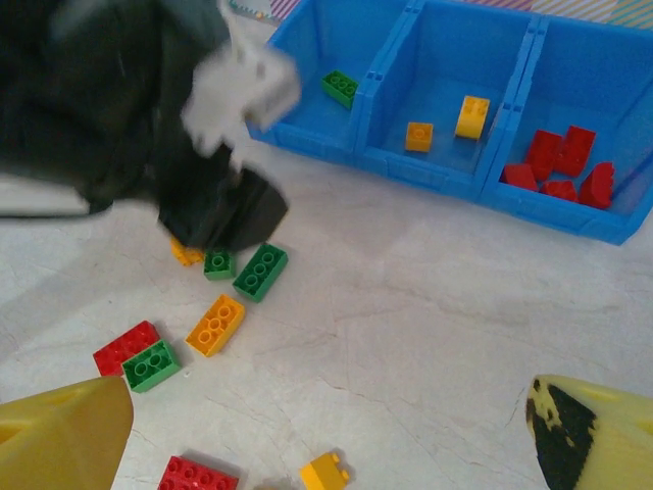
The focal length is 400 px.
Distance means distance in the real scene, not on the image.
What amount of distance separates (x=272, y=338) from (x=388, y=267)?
0.15 metres

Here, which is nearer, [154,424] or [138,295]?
[154,424]

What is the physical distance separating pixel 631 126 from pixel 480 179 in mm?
221

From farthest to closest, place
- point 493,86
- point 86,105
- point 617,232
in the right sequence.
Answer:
point 493,86 > point 617,232 > point 86,105

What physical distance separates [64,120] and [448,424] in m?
0.38

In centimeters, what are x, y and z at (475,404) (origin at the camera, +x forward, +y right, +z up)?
(38.2, 14.8, -15.2)

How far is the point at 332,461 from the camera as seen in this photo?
0.35 meters

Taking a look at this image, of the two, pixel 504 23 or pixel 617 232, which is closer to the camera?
pixel 617 232

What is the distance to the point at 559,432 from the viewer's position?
81mm

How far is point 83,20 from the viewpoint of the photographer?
0.14 m

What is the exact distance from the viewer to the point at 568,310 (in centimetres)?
41.7

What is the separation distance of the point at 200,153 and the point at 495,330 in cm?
33.9

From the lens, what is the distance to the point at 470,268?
0.45 m

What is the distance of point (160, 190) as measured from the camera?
232mm

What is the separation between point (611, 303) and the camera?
41.7 centimetres

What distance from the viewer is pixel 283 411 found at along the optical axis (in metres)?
0.39

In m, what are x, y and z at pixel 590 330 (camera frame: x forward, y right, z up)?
(0.406, 0.275, -0.086)

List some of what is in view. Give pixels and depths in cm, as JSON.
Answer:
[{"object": "blue three-bin tray", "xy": [429, 168], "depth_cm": 45.4}]
